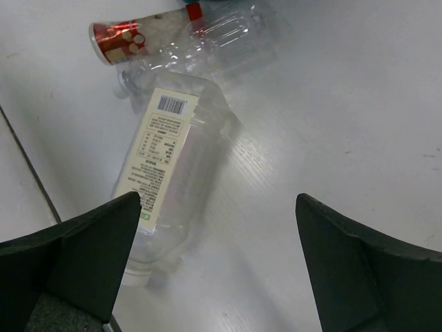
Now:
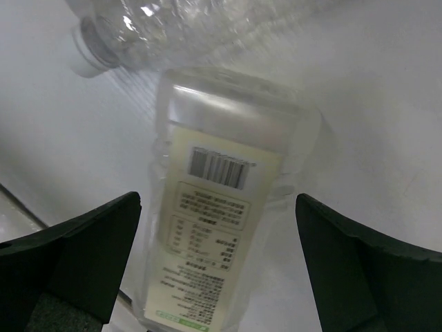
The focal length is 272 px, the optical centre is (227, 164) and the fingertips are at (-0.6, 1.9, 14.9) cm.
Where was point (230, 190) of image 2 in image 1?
[175, 115]
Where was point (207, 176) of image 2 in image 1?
[165, 108]
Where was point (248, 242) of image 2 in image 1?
[181, 143]
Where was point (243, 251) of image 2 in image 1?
[177, 149]
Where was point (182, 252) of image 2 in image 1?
[145, 153]
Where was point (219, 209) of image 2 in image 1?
[168, 125]
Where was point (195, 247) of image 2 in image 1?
[152, 149]
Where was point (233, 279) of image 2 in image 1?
[170, 170]
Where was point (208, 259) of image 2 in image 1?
[158, 157]
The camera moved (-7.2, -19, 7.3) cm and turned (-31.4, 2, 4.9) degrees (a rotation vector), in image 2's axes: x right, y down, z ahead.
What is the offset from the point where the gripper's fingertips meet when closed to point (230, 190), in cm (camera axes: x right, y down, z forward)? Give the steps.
In image 1: (175, 115)
Lens distortion: small
Corrected for the turn = (175, 115) rotated by (31.4, -2, -4.9) degrees = (134, -71)
Disparity in y = -71 - 190 = -261 px
Pixels from centre = -71 - 164 = -235 px
Depth = (focal length * move down - pixels from centre * move ahead) / disparity = (272 * (-19) - (-235) * 7.3) / (-261) = (-5168 - (-1715.5)) / (-261) = -3452.5 / (-261) = 13.2 cm
Right of the camera = (x - centre x) * depth / focal length = (230 - 227) * 13.2 / 272 = 0.1 cm
Down from the camera = (y - centre y) * depth / focal length = (190 - 164) * 13.2 / 272 = 1.3 cm
Offset = (right, down, depth) - fingertips = (0.1, 1.3, 13.2) - (-0.6, 1.9, 14.9) = (0.7, -0.6, -1.7) cm
Would the fingertips close on that exact spot? maybe
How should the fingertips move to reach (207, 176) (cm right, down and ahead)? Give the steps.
In image 1: (165, 108)
Lens distortion: small
Corrected for the turn = (165, 108) rotated by (31.4, -2, -4.9) degrees = (118, -82)
Disparity in y = -82 - 176 = -258 px
Pixels from centre = -82 - 164 = -246 px
Depth = (focal length * move down - pixels from centre * move ahead) / disparity = (272 * (-19) - (-246) * 7.3) / (-258) = (-5168 - (-1795.8)) / (-258) = -3372.2 / (-258) = 13.1 cm
Right of the camera = (x - centre x) * depth / focal length = (207 - 227) * 13.1 / 272 = -1.0 cm
Down from the camera = (y - centre y) * depth / focal length = (176 - 164) * 13.1 / 272 = 0.6 cm
Offset = (right, down, depth) - fingertips = (-1.0, 0.6, 13.1) - (-0.6, 1.9, 14.9) = (-0.4, -1.3, -1.8) cm
Would the fingertips close on that exact spot? no
